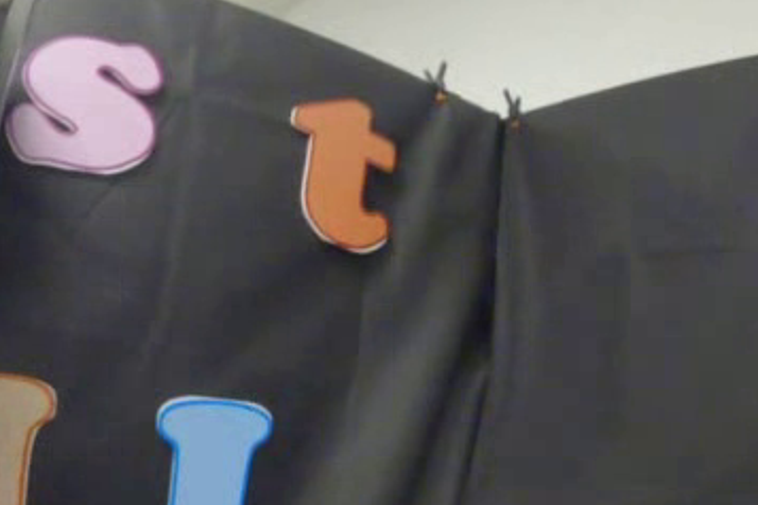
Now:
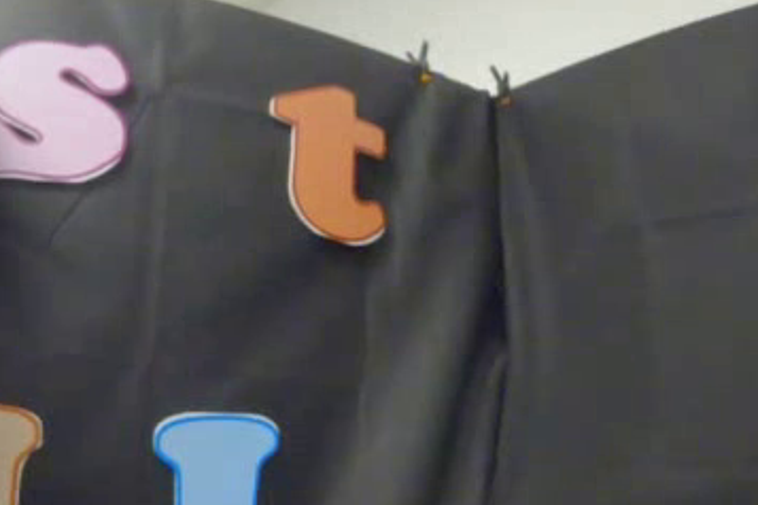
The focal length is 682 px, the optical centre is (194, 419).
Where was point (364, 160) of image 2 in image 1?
[374, 172]
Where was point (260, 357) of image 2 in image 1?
[260, 349]
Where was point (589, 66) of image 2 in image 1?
[599, 98]
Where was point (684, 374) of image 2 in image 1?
[654, 395]
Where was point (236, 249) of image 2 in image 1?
[247, 247]
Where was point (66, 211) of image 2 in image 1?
[94, 199]
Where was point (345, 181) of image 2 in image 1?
[354, 191]
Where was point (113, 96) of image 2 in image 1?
[146, 95]
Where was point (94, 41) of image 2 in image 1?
[132, 40]
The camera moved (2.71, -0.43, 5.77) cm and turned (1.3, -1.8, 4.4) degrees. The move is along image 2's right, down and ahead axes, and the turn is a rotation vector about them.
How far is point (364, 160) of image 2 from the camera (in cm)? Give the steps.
Match in image 1: (374, 172)
Lens distortion: too large to triangulate
Estimated depth ≈ 91.0 cm
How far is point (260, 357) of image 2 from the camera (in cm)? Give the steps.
Match in image 1: (260, 349)
Lens distortion: too large to triangulate
Estimated depth ≈ 82.7 cm
